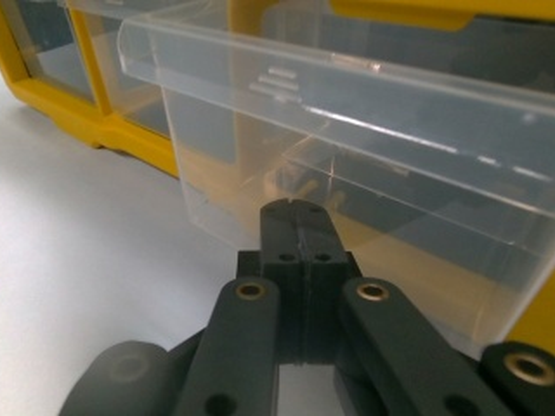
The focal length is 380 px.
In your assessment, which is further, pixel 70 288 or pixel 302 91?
pixel 70 288

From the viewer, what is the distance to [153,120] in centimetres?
21.8

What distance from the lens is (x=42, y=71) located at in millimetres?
277

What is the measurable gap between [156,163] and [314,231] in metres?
0.15

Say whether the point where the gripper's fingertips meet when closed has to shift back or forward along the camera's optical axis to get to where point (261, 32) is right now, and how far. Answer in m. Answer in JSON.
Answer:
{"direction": "forward", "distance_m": 0.027}

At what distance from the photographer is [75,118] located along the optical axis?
0.805 feet

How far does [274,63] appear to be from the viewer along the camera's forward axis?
0.241 ft

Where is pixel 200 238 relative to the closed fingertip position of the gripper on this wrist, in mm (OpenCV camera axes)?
(-41, 9, 73)

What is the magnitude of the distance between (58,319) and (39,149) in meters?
0.16

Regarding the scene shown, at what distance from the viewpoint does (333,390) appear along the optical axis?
12.9cm

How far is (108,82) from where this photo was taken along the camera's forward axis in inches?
8.81

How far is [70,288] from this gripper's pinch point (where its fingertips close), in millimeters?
110

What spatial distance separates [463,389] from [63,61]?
11.30 inches

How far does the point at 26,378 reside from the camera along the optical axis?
130mm

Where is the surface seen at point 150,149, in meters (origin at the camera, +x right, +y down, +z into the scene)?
(-0.074, -0.034, 0.216)

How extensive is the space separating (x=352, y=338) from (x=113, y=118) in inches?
8.77

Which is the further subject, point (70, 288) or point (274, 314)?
point (70, 288)

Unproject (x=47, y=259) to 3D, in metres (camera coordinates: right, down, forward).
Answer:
(-0.110, 0.025, 0.175)

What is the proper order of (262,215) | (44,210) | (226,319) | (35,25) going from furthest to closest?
(35,25)
(44,210)
(262,215)
(226,319)

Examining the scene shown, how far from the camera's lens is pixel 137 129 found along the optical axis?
0.23m

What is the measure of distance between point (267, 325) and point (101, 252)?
0.14 m

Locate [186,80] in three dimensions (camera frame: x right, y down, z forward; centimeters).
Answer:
(-2.3, -3.2, 9.2)

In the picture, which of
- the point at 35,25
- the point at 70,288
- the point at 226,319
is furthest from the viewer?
the point at 35,25

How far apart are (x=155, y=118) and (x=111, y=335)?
126 millimetres

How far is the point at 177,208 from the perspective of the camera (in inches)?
8.06

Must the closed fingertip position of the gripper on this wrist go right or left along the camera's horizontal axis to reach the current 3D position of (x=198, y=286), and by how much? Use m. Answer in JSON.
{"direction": "left", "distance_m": 0.037}

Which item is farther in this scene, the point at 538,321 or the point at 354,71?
the point at 538,321
